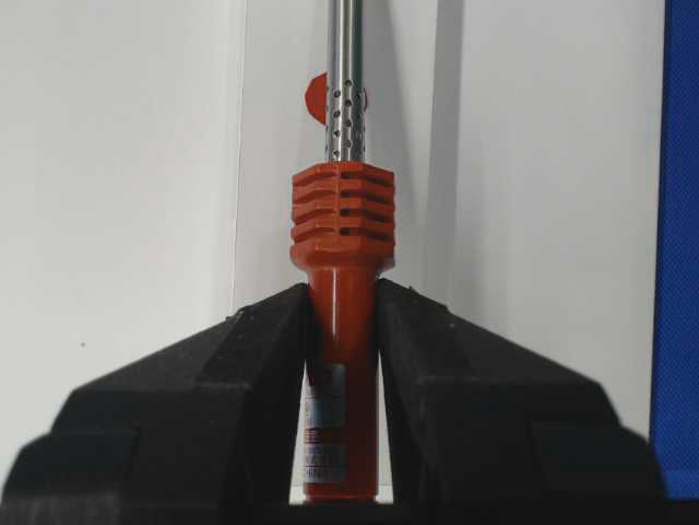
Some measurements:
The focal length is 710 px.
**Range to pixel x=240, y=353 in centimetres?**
9.8 cm.

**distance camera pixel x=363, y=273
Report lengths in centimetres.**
15.3 cm.

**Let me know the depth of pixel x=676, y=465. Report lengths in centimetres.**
22.9 cm.

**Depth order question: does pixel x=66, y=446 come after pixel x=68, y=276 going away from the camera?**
No.

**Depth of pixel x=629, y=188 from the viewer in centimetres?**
22.3 cm.

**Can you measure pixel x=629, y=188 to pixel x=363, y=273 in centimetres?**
11.3 cm.

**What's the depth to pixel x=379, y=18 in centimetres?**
19.7 cm.

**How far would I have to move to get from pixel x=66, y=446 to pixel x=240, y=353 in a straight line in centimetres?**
3.1 cm.

